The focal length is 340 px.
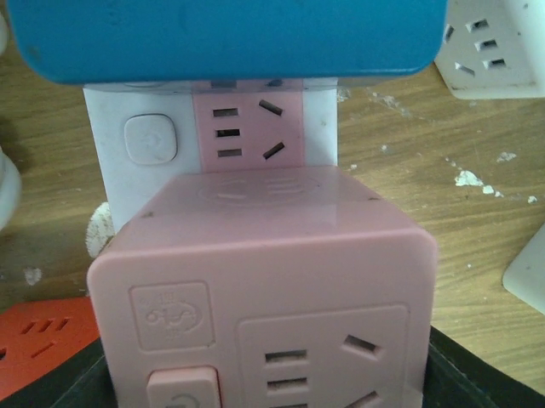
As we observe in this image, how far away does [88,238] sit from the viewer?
143mm

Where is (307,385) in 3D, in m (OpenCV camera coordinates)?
(0.007, 0.036, 0.066)

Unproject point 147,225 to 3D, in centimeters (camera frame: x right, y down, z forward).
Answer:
(-2.6, 0.4, 6.9)

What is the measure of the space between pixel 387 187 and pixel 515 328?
11.2cm

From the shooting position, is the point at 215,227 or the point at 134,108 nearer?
the point at 215,227

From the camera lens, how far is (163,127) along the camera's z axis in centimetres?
11.8

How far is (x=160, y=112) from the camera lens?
11.8 cm

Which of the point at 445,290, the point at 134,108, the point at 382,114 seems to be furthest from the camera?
the point at 445,290

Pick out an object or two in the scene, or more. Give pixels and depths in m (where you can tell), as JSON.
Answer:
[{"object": "pink cube plug adapter", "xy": [255, 280], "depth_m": 0.059}, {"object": "blue cube", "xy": [222, 33]}, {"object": "white power strip", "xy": [144, 187], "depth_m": 0.128}]

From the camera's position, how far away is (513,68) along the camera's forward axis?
0.10 m

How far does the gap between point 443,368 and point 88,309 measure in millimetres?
133

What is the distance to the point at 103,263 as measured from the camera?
5.7 cm

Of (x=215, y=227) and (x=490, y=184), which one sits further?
(x=490, y=184)

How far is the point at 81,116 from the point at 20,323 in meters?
0.09

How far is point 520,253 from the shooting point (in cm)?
16.1

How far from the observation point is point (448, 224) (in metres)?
0.15

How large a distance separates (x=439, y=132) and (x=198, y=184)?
10.5 centimetres

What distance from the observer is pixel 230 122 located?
0.387ft
